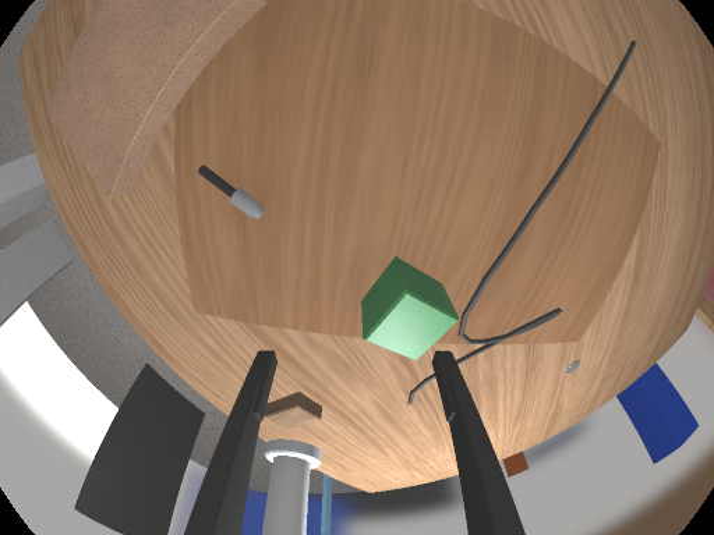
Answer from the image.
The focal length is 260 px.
Of the block seen at 293,411 and the plug seen at 236,195, the shallower in depth is the plug.
The cube seen at 406,311 lies at roughly 14 centimetres from the camera.
Point 343,457 has a depth from the camera of 36 centimetres.
The camera is separated from point 342,241 by 17 centimetres.
Point 501,360 has a depth from the camera of 24 centimetres.
In this image, the depth of point 386,225 is roughly 16 centimetres.
The camera is separated from point 427,272 by 18 centimetres.
The plug seen at 236,195 lies at a distance from point 331,321 of about 12 centimetres.
